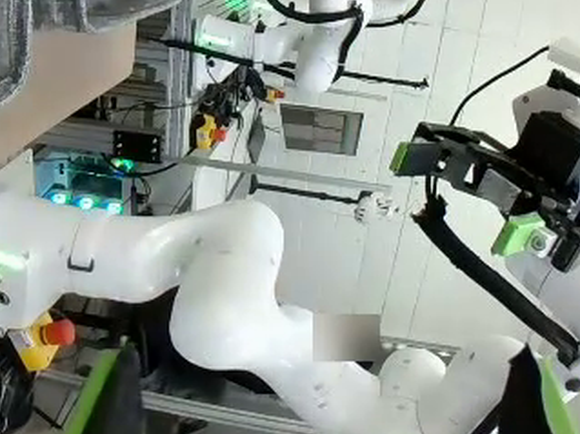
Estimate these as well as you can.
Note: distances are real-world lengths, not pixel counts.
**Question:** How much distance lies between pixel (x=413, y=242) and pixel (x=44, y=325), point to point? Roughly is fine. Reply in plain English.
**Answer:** Between pixel (x=413, y=242) and pixel (x=44, y=325), the distance is 290 cm.

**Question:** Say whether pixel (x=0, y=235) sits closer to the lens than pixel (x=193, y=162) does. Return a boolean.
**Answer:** True

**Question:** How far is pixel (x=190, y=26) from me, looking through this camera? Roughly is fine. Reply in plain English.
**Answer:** The distance from the camera to pixel (x=190, y=26) comes out to 175 cm.

